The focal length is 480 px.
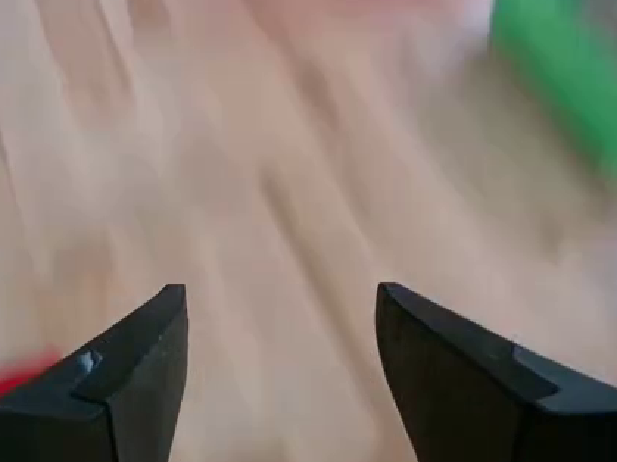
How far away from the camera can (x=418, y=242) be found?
264 mm

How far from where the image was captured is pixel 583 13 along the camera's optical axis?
0.959 ft

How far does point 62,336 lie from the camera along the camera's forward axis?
227 millimetres

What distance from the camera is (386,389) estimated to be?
0.758 feet

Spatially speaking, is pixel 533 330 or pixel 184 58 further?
pixel 184 58

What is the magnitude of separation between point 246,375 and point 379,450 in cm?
6.8

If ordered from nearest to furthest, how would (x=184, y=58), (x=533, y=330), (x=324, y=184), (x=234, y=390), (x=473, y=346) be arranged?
1. (x=473, y=346)
2. (x=234, y=390)
3. (x=533, y=330)
4. (x=324, y=184)
5. (x=184, y=58)

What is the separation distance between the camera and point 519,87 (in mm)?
315

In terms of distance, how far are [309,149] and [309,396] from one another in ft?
0.453

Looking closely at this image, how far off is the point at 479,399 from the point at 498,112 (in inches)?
10.52

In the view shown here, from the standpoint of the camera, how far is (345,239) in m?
0.262

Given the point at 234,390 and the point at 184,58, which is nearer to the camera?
the point at 234,390

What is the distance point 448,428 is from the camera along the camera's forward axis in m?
0.081

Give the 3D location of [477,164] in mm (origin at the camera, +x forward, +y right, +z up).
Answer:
(288, 96, 38)

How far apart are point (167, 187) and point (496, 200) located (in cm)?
18.4

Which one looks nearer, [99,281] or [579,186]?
[99,281]

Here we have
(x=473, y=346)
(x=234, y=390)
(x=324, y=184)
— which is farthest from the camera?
(x=324, y=184)

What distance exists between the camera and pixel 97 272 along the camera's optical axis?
24.3 cm

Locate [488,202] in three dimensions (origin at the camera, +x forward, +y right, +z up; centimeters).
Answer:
(27.8, 9.8, 1.6)

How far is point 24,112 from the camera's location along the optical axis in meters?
0.282

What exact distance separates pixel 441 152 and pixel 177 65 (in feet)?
0.572

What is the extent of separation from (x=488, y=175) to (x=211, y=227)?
6.25 inches

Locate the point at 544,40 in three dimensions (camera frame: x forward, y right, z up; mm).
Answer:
(285, 131, 107)
